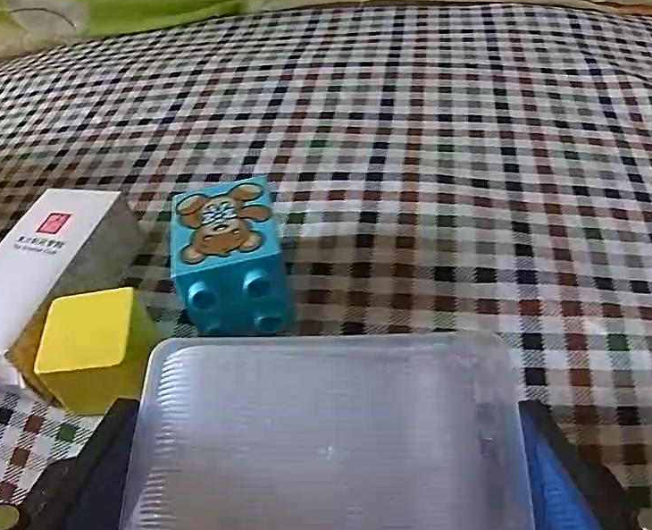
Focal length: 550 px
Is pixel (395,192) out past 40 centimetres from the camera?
No.
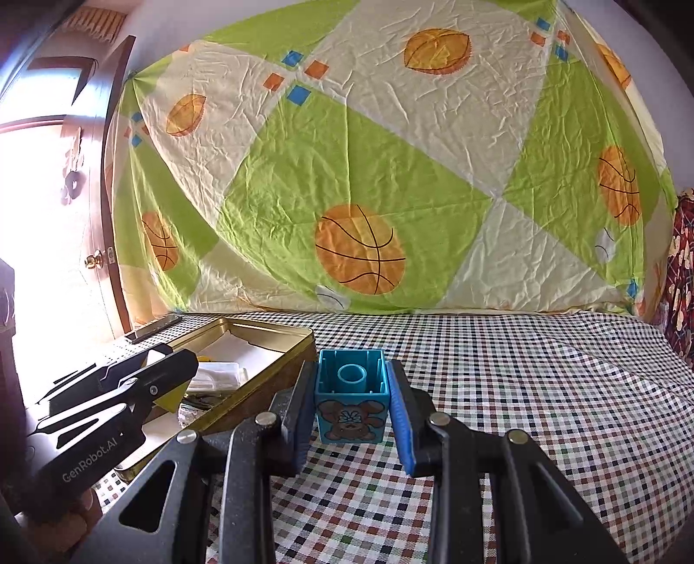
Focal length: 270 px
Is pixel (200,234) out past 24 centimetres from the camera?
Yes.
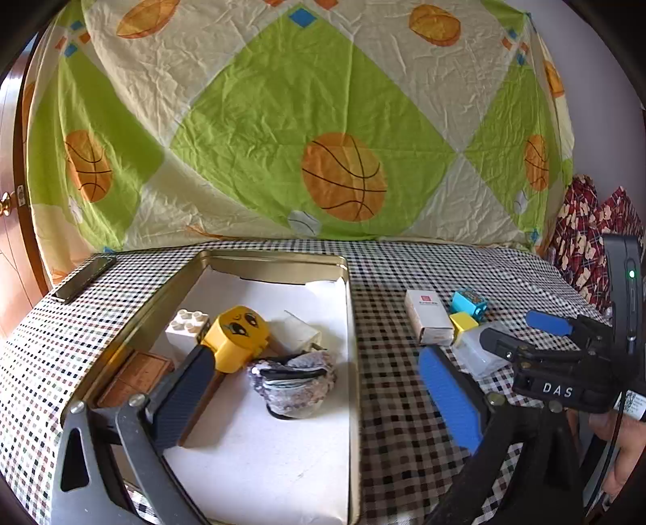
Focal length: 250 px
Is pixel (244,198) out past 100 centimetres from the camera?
No.
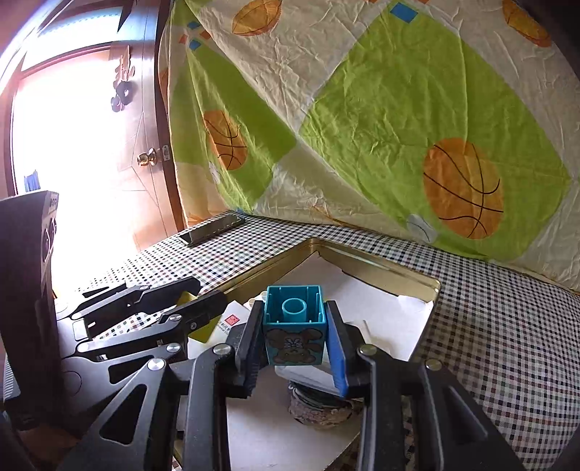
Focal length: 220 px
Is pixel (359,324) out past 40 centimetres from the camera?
No.
